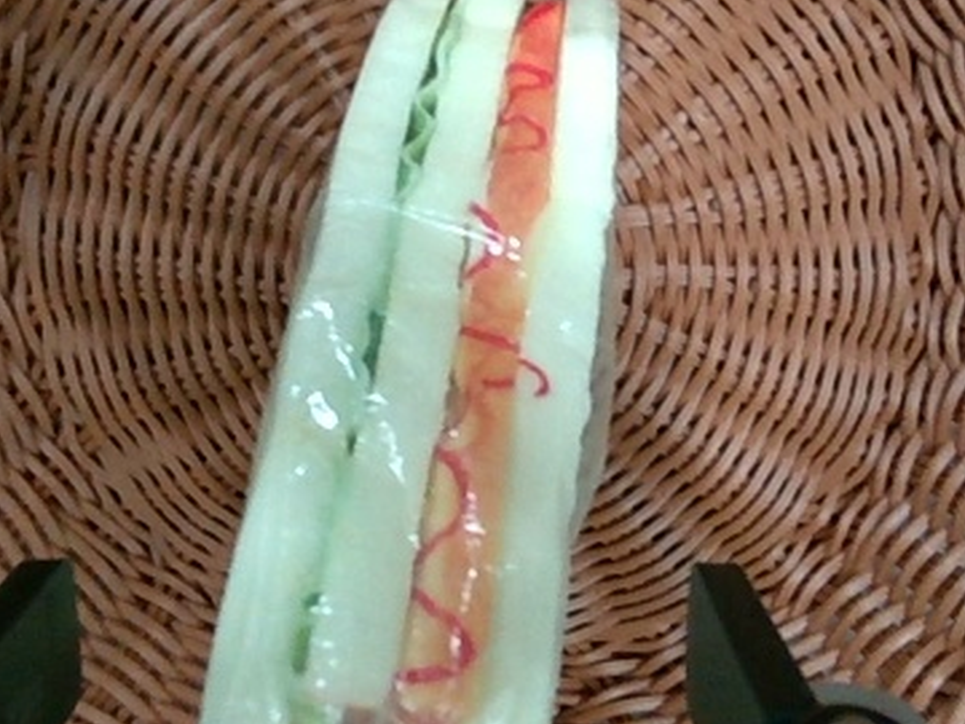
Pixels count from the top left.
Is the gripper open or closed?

Open

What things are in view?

Wrapped sandwich, wicker basket, gripper fingers

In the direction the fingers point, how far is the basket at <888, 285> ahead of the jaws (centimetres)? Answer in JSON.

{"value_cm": 8.2}

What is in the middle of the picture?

It is a sandwich in clear plastic wrap.

